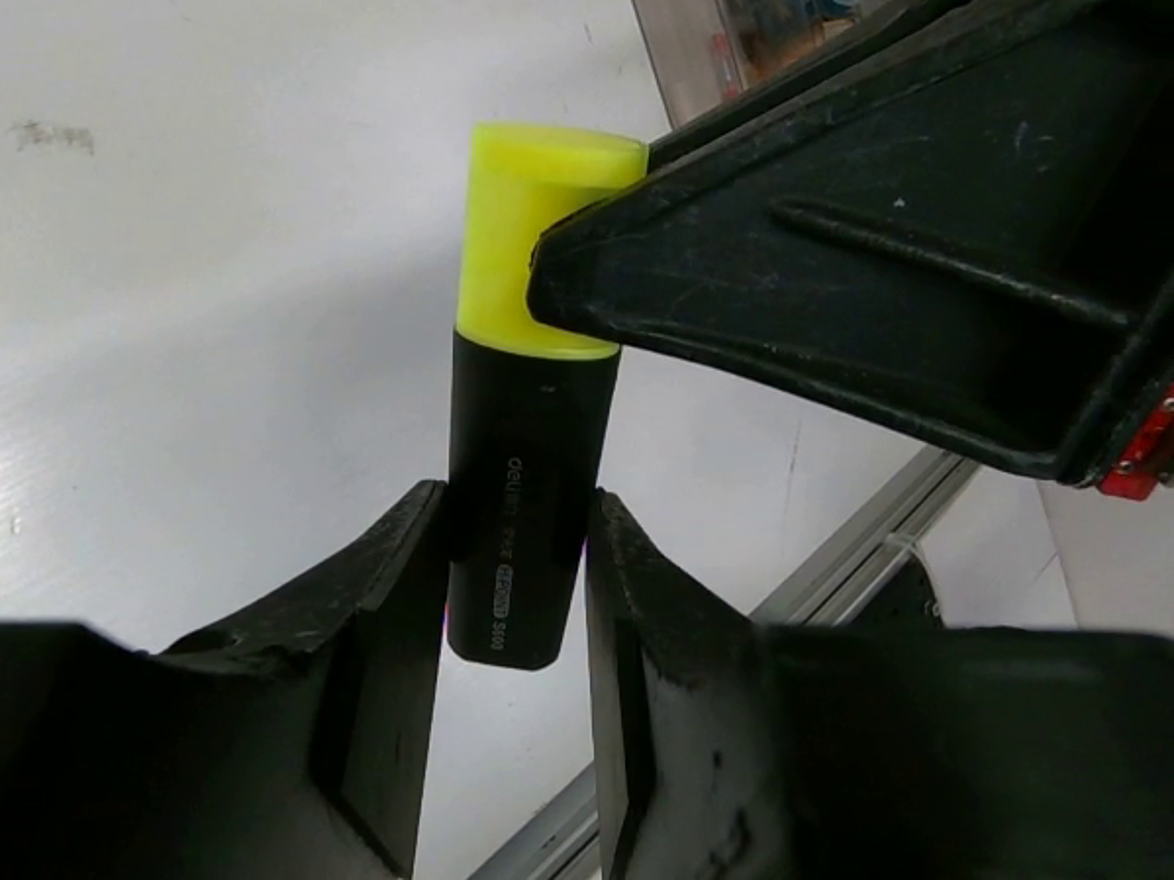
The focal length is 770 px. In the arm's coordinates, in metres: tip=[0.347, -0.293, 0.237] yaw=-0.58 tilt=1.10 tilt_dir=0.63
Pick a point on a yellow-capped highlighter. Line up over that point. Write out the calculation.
Yellow-capped highlighter: at (532, 385)
Spot straight below the gripper: (515, 502)
Gap right in the image ≈ -0.013 m (as if seen from straight overhead; perspective puts the point's pixel right of the landing spot)
Gap up in the image ≈ 0.019 m
Image right, in the arm's axes = (cos(yaw), sin(yaw)) = (cos(-0.58), sin(-0.58)) = (0.836, -0.548)
Image up, in the arm's axes = (-sin(yaw), cos(yaw)) = (0.548, 0.836)
Move = gap right · image right + gap up · image up = -0.013 · (0.836, -0.548) + 0.019 · (0.548, 0.836) = (0.000, 0.023) m
Goal = tip + move = (0.347, -0.293) + (0.000, 0.023) = (0.347, -0.270) m
Length of the move = √(0.000² + 0.023²) = 0.023 m
Lined up before the move (within 0.02 m)? 0.023 ≥ 0.02, so no
